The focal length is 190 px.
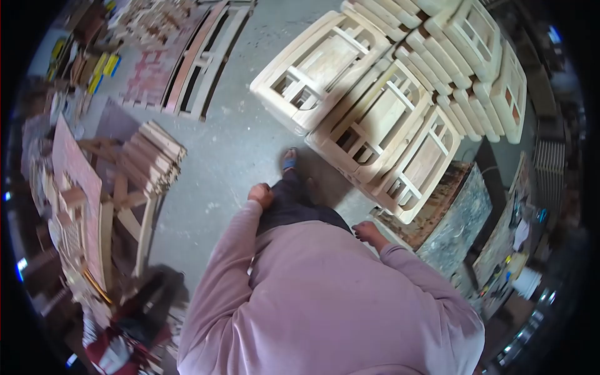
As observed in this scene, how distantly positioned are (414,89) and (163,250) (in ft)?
6.562

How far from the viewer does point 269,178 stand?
1249 mm

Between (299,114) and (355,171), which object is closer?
(299,114)

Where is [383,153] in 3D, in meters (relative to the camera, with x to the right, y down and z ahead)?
(0.322, -0.112, 0.685)

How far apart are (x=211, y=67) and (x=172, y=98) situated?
1.133 feet

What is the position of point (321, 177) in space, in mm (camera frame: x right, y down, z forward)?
(139, -37, 1220)

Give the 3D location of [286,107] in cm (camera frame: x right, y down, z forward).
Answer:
(-4.2, -24.4, 58.6)

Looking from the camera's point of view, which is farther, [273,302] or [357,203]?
[357,203]

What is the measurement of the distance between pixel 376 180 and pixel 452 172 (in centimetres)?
56.0

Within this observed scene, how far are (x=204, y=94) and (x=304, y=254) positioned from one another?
1.174m

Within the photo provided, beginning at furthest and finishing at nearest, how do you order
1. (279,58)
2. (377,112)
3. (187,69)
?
(187,69)
(377,112)
(279,58)

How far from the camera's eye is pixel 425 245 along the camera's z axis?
73.4cm

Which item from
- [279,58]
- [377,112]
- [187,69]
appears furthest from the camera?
[187,69]

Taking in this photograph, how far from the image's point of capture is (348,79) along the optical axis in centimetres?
54.5

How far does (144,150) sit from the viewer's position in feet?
3.324

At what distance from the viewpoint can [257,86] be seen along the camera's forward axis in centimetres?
58.7

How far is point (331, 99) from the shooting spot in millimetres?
565

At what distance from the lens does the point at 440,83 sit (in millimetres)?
544

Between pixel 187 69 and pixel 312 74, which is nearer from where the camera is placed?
pixel 312 74

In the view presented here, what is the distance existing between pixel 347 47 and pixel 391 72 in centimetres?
21.9

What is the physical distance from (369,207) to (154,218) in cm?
172.8

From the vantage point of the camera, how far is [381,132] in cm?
69.5

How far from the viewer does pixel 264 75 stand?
0.577 meters
